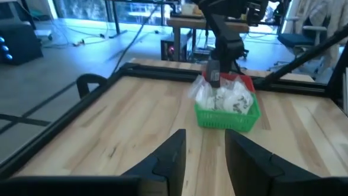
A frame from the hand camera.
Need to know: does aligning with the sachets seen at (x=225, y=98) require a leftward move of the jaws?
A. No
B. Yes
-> A
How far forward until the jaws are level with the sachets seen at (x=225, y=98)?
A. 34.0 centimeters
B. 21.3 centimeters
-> A
